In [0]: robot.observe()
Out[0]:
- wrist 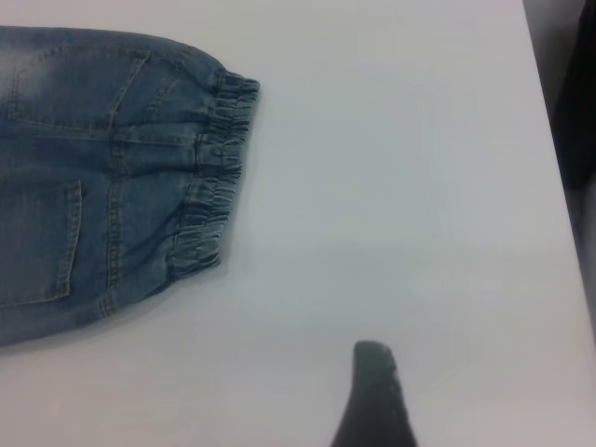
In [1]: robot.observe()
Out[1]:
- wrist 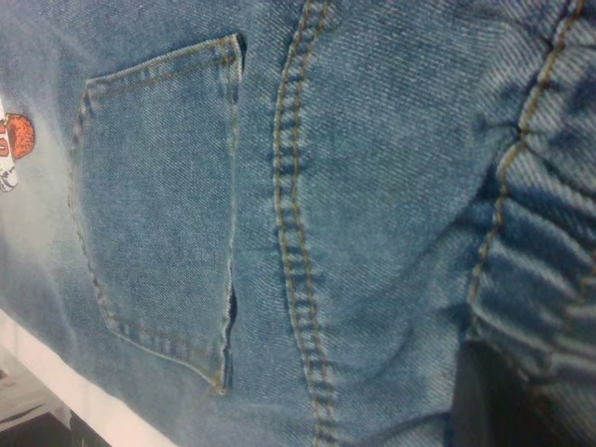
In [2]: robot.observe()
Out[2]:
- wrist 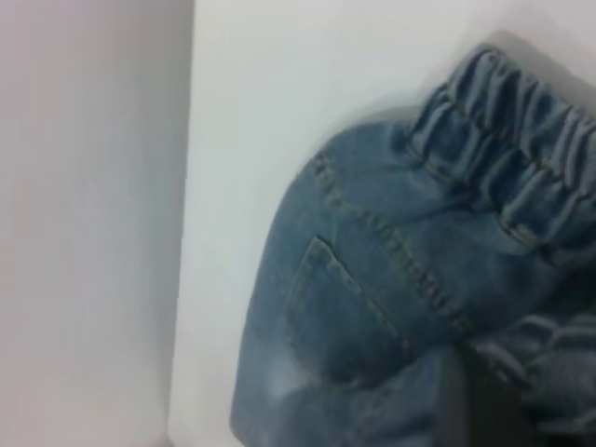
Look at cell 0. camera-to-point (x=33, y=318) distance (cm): 47.1
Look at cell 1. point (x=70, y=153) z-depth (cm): 24.4
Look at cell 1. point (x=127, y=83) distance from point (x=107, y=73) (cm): 1.4
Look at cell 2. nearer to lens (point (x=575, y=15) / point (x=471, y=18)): point (x=575, y=15)
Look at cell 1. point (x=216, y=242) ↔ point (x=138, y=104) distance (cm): 5.7
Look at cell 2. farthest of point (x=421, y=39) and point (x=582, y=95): point (x=421, y=39)
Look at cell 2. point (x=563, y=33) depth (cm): 24.0
